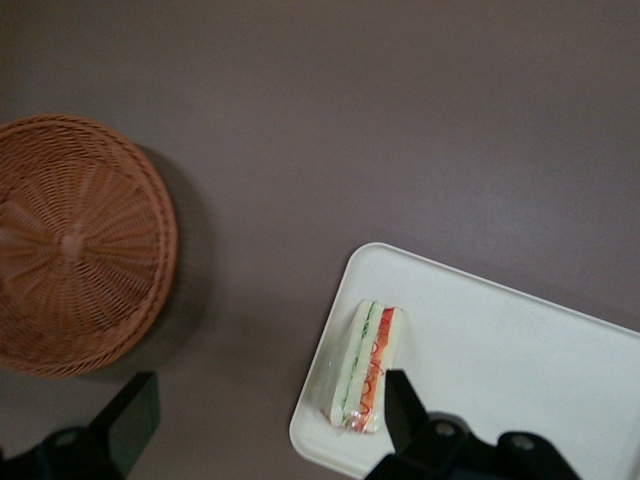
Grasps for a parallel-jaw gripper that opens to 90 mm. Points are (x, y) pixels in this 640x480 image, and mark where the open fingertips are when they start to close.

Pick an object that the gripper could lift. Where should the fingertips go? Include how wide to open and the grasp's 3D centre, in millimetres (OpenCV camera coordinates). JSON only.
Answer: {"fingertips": [[319, 366], [396, 382]], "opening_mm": 82, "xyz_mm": [37, 137, 409]}

